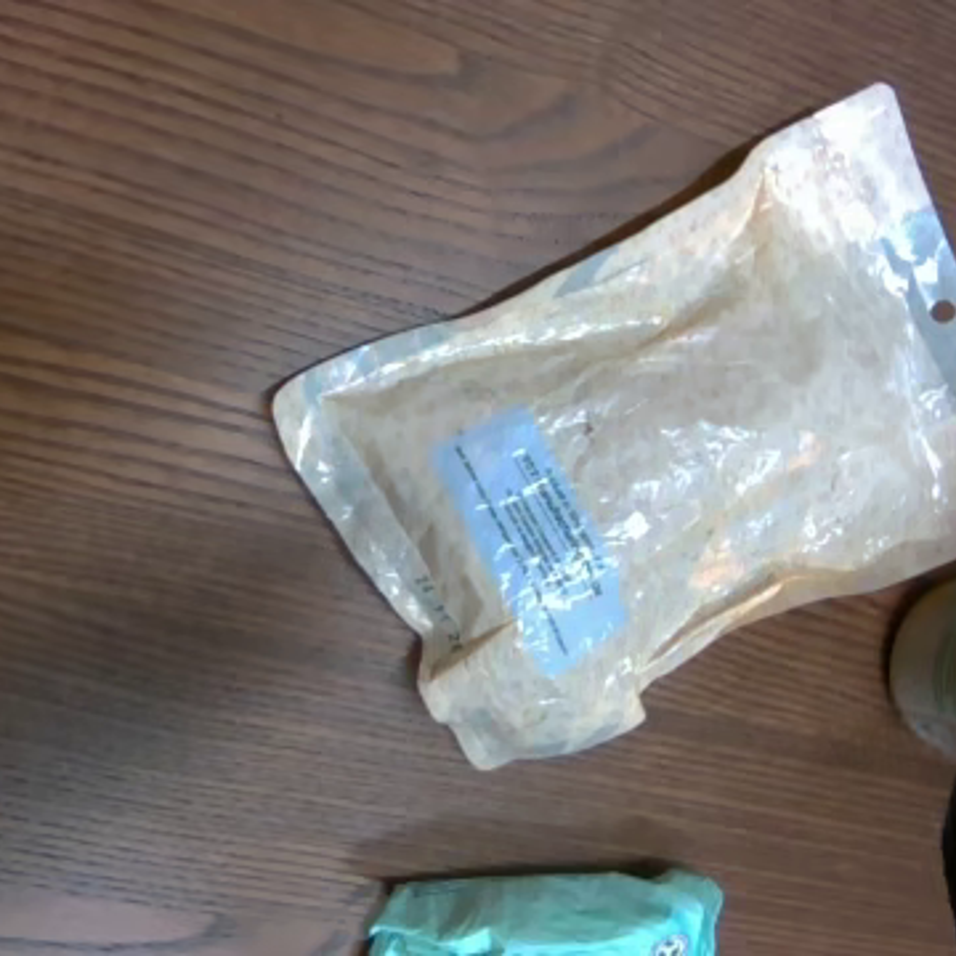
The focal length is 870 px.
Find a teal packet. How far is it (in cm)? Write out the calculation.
Position in the image: (604, 914)
Opposite edges: (381, 913), (718, 913)
Size in pixels = 718 - 381 = 337 px
True size ≈ 11.3 cm
Depth = focal length * true size / size in pixels = 870 * 11.3 / 337 = 29.2 cm
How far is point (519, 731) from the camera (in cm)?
27.1
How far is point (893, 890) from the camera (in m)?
0.328
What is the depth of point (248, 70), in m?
0.258
